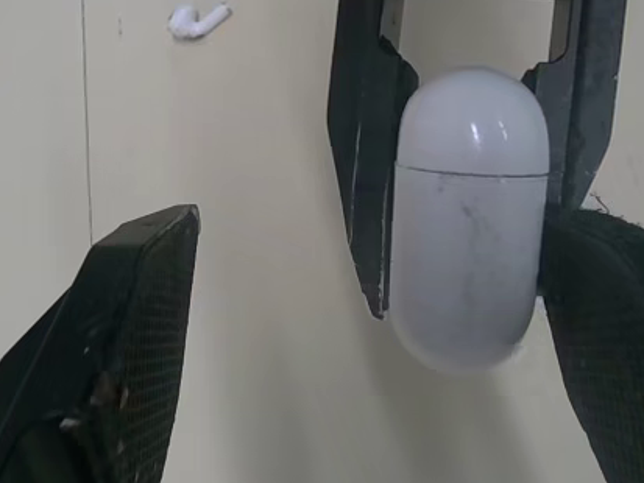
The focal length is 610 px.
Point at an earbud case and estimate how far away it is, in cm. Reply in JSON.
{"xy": [471, 232], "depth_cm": 8.7}
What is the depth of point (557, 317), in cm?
9.0
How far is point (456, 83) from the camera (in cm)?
8.9
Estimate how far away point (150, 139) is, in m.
0.303
